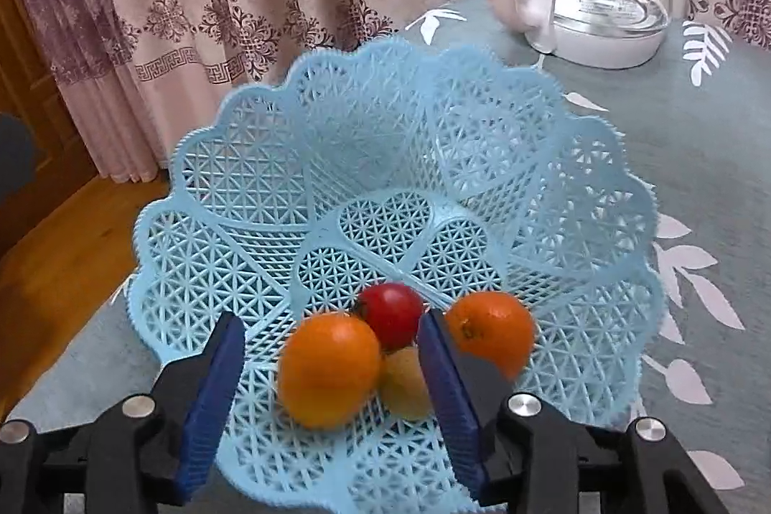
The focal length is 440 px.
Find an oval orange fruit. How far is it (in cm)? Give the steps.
Position in the image: (333, 357)
Endpoints: (278, 370), (381, 370)
Apparent size = 381 - 278 = 103 px
Real size ≈ 3.5 cm
Distance = focal length · real size / apparent size = 440 · 3.5 / 103 = 15.0 cm
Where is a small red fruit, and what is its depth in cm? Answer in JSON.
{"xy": [389, 306], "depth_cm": 17.0}
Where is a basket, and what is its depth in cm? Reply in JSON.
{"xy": [449, 173], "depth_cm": 23.7}
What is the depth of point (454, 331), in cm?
15.7
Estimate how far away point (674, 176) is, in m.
0.214
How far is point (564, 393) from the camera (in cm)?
13.2
